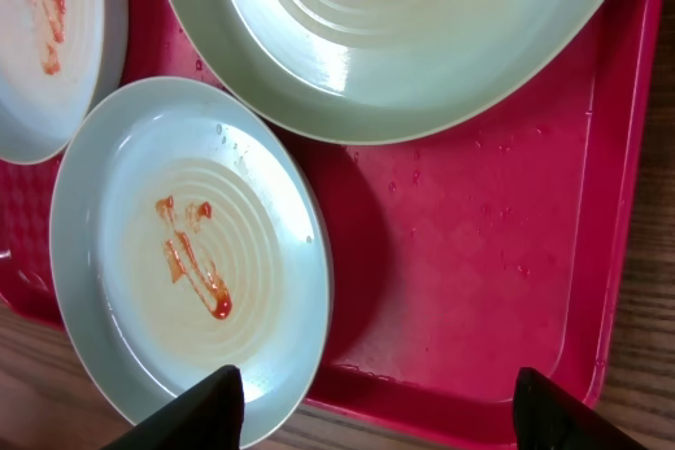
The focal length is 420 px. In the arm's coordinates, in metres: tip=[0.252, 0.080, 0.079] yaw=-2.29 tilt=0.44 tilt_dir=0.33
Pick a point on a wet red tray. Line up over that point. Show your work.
Wet red tray: at (478, 213)
Spot straight below the gripper: (459, 274)
Gap right in the picture ≈ 0.007 m
Gap up in the picture ≈ 0.026 m
Picture right, in the arm's axes = (cos(yaw), sin(yaw)) = (cos(-2.29), sin(-2.29)) = (-0.659, -0.752)
Picture up, in the arm's axes = (-sin(yaw), cos(yaw)) = (0.752, -0.659)
Move = gap right × picture right + gap up × picture up = 0.007 × (-0.659, -0.752) + 0.026 × (0.752, -0.659) = (0.015, -0.022) m
Goal = tip + move = (0.252, 0.080) + (0.015, -0.022) = (0.267, 0.058) m
Distance to move = √(0.015² + (-0.022)²) = 0.027 m
Lined up to begin with (within 0.02 m)? 0.027 ≥ 0.02, so no
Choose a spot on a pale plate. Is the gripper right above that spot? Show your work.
Pale plate: at (169, 142)
Spot straight below the gripper: (459, 274)
Gap right in the picture ≈ -0.149 m
Gap up in the picture ≈ 0.053 m
Picture right, in the arm's axes = (cos(yaw), sin(yaw)) = (cos(-2.29), sin(-2.29)) = (-0.659, -0.752)
Picture up, in the arm's axes = (-sin(yaw), cos(yaw)) = (0.752, -0.659)
Move = gap right × picture right + gap up × picture up = -0.149 × (-0.659, -0.752) + 0.053 × (0.752, -0.659) = (0.138, 0.077) m
Goal = tip + move = (0.252, 0.080) + (0.138, 0.077) = (0.390, 0.157) m
Distance to move = √(0.138² + 0.077²) = 0.158 m
Lined up (within 0.02 m)? 0.158 ≥ 0.02, so no
